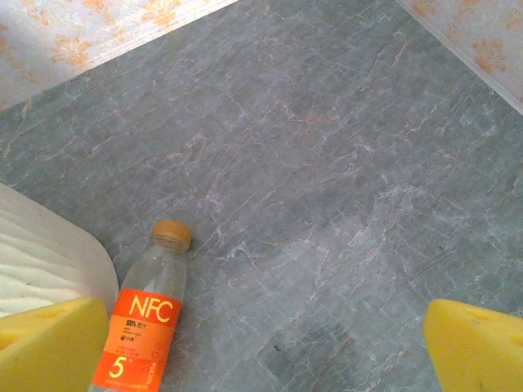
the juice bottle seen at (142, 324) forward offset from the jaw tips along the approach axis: 0.123 m
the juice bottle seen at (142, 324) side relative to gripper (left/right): left
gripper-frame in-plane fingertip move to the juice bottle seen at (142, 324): 0.103 m left and 0.144 m down
